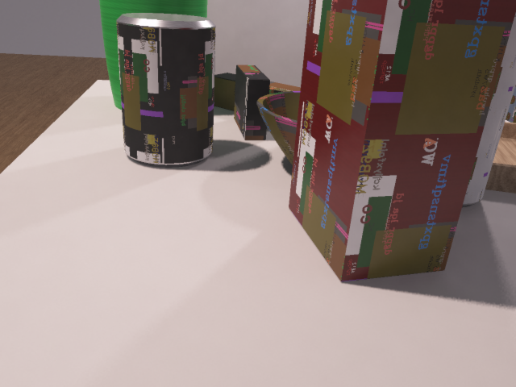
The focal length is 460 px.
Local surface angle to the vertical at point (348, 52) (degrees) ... 0
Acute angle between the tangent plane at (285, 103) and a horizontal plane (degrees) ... 62
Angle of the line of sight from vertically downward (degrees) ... 65
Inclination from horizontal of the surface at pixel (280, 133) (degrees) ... 58
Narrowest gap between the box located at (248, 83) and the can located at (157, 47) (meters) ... 0.042
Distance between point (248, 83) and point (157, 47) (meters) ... 0.113
